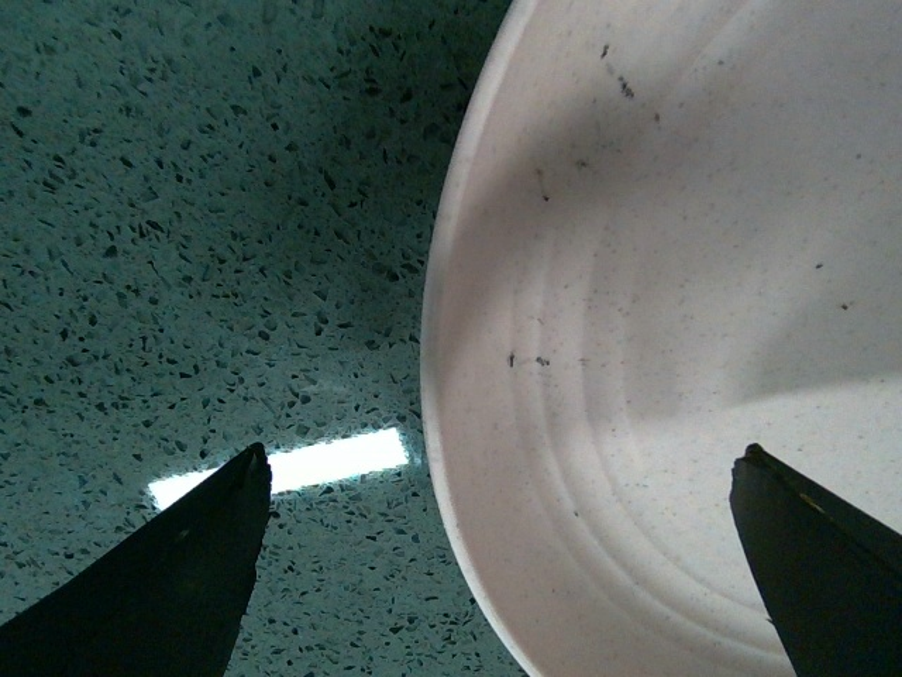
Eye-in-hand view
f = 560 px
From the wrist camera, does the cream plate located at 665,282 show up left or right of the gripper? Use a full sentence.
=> The side of the gripper that the cream plate located at 665,282 is on is the right.
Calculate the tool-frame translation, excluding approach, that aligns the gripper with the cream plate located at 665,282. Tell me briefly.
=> Move 3.4cm right and 2.4cm up.
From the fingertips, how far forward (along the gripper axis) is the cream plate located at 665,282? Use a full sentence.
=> The gripper's remaining advance to be level with the cream plate located at 665,282 is 2.6cm.
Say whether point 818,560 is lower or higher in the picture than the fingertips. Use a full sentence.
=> Point 818,560 is lower in the picture.
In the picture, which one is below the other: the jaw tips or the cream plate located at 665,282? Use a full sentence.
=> In the picture, the jaw tips are below the cream plate located at 665,282.
